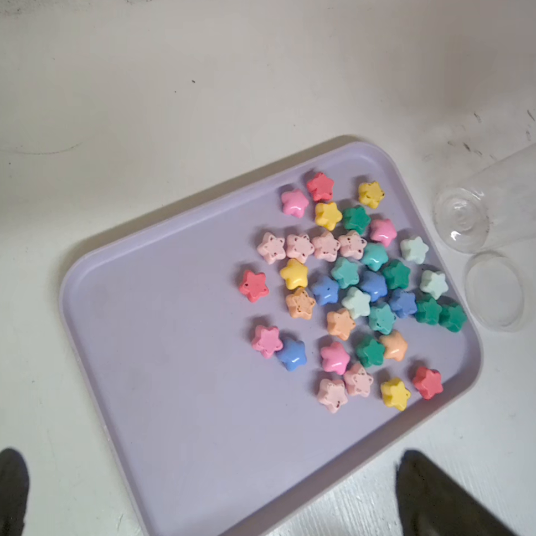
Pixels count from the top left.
Input: Would panning the wrist camera slightly right bring the tray seen at (171, 389) nearer the image centre?
[A] yes [B] no
Output: [B] no
Input: Hit the tray seen at (171, 389) sideways toward the nearest side edge of the frame. Which way is that, right or left?
[A] left [B] right
Output: [A] left
Input: In the camera's view, which way, left or right, should the candies seen at (356, 303) be pushed to move it toward the gripper?
[A] left [B] right
Output: [A] left
